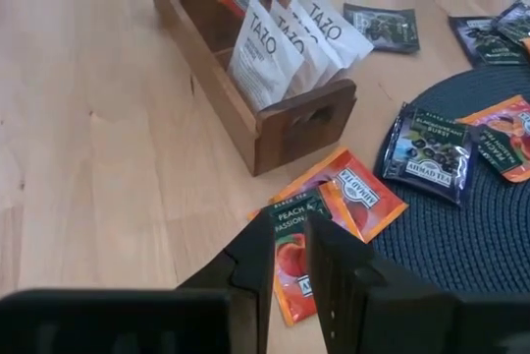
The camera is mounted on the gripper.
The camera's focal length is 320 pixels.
(1) Give me the fingertip distance to the peach sachet at (291, 258). Reply in plain English.
Solution: From the end effector fingertips to the peach sachet at (291, 258) it is 4 in.
